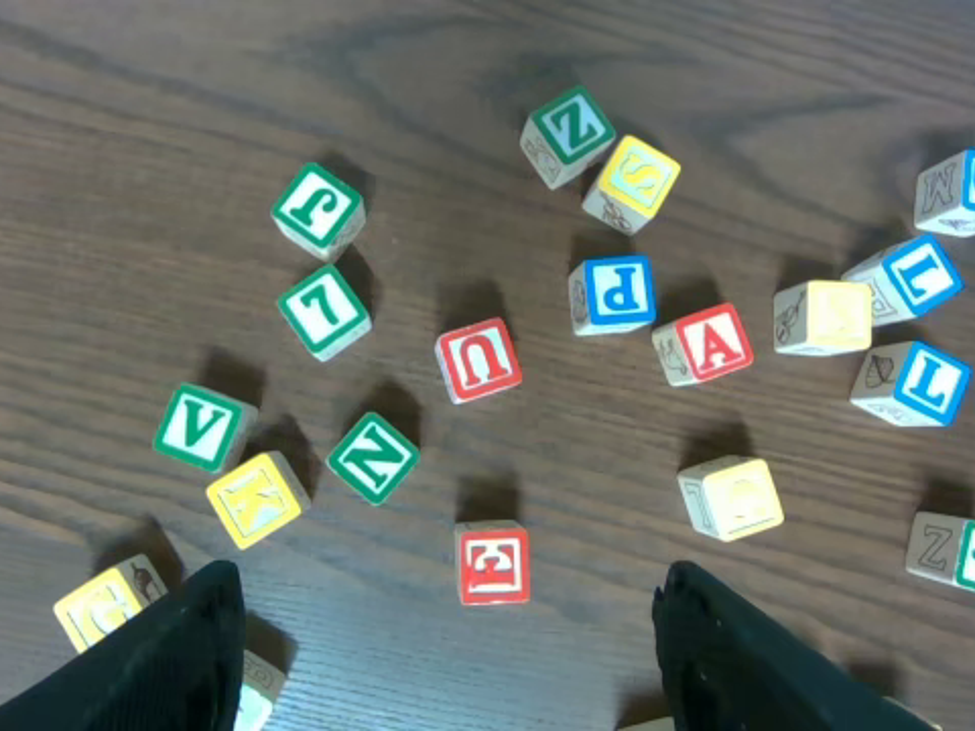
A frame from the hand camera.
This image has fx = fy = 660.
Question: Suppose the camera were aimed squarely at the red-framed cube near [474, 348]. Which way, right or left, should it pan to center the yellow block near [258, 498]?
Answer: Left.

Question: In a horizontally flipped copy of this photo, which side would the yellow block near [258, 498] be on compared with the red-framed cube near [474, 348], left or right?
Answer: Right.

